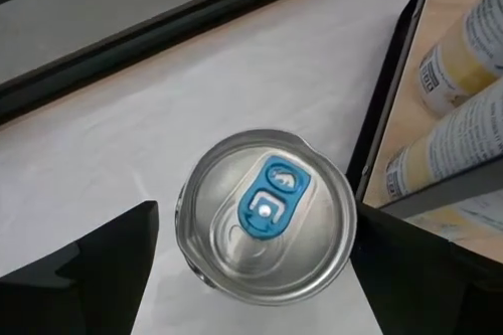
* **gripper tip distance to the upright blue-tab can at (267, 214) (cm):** 2.1
